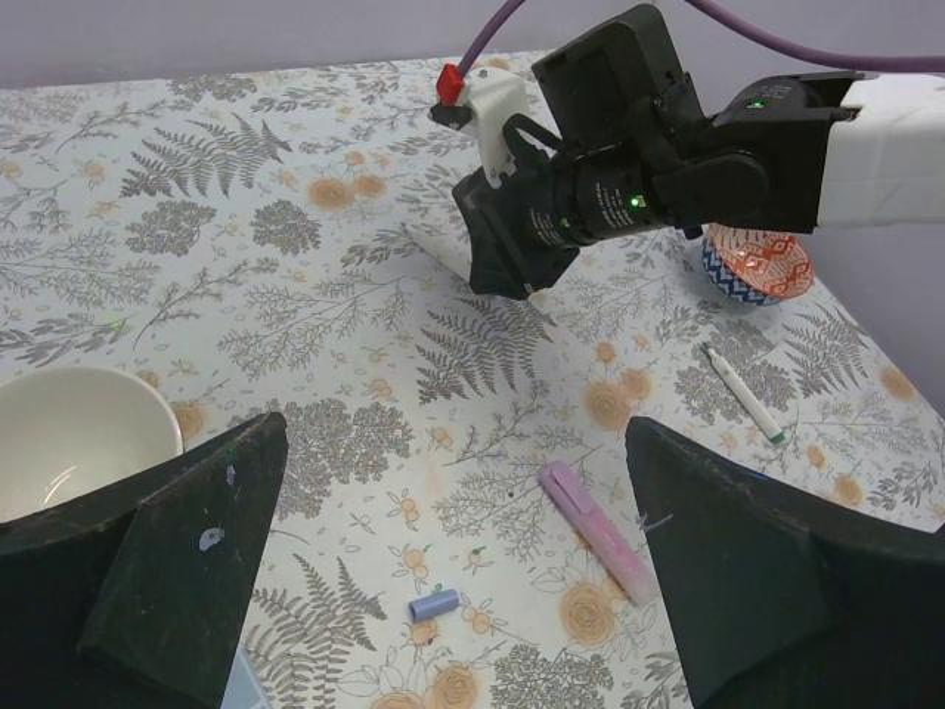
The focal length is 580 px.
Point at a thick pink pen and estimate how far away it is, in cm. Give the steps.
Position in the image: (597, 528)
Endpoints: (547, 466), (651, 599)
Size in pixels = sqrt((651 - 547)^2 + (599 - 466)^2) = 169 px
True size: about 11.9 cm
Distance from the camera = focal length * true size / size in pixels = 580 * 11.9 / 169 = 40.8 cm
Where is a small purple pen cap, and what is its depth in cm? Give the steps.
Position in the image: (434, 604)
Endpoints: (410, 614), (460, 594)
Size in pixels = sqrt((460 - 410)^2 + (614 - 594)^2) = 54 px
True size: about 3.4 cm
Distance from the camera = focal length * true size / size in pixels = 580 * 3.4 / 54 = 36.5 cm
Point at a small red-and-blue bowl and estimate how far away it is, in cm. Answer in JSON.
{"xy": [756, 268], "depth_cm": 61.7}
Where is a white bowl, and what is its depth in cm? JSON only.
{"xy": [74, 440], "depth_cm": 32.7}
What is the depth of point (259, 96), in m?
0.57
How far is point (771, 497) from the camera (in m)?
0.09
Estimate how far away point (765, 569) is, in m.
0.08
